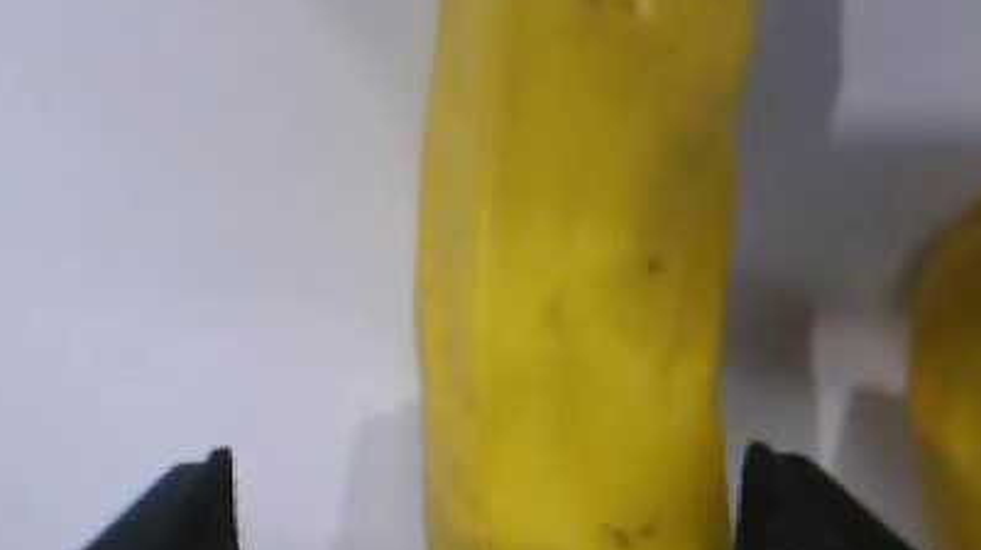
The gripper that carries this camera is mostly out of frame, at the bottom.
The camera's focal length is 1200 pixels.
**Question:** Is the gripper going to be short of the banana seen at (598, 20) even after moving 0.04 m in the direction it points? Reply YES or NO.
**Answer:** NO

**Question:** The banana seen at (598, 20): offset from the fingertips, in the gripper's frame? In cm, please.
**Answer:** 1.2 to the right, 4.7 up, 2.2 forward

